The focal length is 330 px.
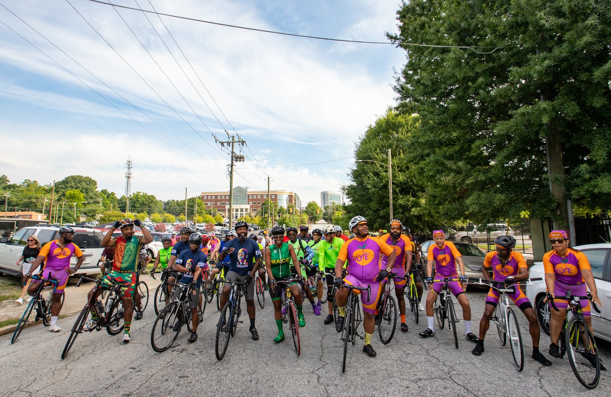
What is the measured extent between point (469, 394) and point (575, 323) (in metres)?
1.78

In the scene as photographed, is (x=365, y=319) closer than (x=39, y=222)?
Yes

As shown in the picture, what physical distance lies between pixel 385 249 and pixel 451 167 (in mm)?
8368

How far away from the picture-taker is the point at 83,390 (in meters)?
3.77

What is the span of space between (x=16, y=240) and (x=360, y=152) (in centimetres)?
2471

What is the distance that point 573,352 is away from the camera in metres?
4.03

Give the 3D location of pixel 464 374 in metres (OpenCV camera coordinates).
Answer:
(2.03, 2.26, 4.16)

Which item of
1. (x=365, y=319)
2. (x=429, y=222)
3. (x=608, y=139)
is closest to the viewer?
(x=365, y=319)

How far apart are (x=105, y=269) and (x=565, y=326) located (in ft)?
25.1

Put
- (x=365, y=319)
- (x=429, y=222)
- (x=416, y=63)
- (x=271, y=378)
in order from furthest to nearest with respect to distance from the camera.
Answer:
(x=429, y=222) > (x=416, y=63) > (x=365, y=319) > (x=271, y=378)

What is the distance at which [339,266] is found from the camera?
4727 mm

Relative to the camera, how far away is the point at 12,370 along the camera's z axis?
14.3ft

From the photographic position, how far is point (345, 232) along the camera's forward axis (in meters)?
38.9

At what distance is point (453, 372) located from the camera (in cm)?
424

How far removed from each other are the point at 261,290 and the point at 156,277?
25.1 feet

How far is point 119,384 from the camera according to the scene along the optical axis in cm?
393

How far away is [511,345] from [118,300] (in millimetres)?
6141

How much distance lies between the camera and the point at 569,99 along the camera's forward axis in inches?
341

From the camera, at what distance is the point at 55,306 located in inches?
234

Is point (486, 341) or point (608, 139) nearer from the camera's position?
point (486, 341)

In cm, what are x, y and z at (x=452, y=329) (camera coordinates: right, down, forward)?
(249, 221, 552)

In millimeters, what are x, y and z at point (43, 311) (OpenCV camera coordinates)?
(-5038, 2173, 6270)

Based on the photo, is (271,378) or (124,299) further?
(124,299)
